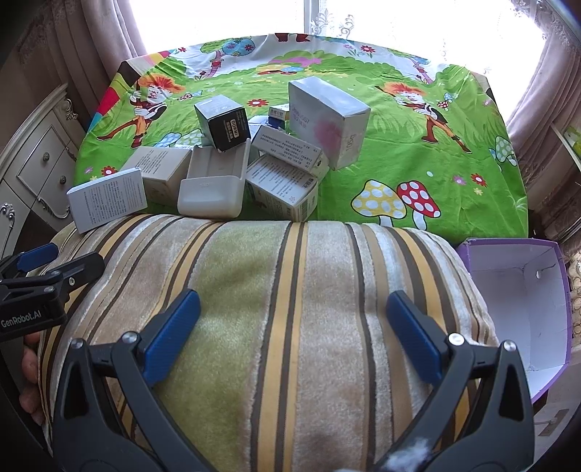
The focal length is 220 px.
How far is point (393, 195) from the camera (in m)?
0.25
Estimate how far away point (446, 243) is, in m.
0.15
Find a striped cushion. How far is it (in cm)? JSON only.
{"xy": [291, 290], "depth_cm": 11.3}
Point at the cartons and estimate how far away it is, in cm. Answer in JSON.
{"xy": [283, 152], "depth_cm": 20.4}
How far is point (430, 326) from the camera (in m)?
0.07
